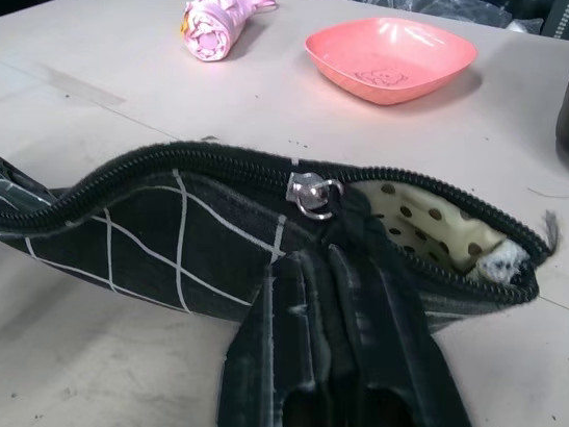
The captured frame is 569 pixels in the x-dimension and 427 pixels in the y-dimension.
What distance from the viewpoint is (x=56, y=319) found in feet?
0.708

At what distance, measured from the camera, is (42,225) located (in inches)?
4.64

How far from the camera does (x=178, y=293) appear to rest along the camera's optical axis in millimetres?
160

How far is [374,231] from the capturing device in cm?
8.6

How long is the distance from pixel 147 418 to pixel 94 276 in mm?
68

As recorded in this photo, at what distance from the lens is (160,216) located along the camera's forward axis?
0.122 m

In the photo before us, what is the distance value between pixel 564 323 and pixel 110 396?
22.7 centimetres

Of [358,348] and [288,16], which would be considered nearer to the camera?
[358,348]

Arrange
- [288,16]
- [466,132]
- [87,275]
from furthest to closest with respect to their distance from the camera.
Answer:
[288,16] → [466,132] → [87,275]

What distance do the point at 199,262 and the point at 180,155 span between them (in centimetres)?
4.7

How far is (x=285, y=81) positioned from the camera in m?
0.403

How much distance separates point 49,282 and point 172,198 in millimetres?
165

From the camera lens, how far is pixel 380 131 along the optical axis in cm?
34.0

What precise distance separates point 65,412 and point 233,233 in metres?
0.138

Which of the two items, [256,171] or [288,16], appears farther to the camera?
[288,16]

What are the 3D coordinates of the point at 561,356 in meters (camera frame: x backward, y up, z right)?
(-0.198, -0.069, 0.133)

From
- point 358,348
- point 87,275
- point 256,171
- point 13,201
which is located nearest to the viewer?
point 358,348

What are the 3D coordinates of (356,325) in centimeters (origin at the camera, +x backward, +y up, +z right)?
(-6.3, -1.7, 1.1)

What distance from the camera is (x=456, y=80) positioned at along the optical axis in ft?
1.328

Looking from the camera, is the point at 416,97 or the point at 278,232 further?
the point at 416,97

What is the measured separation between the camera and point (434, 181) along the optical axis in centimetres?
9.8

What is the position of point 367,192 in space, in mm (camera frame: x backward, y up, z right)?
(-100, 5, 20)

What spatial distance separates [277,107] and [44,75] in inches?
10.06
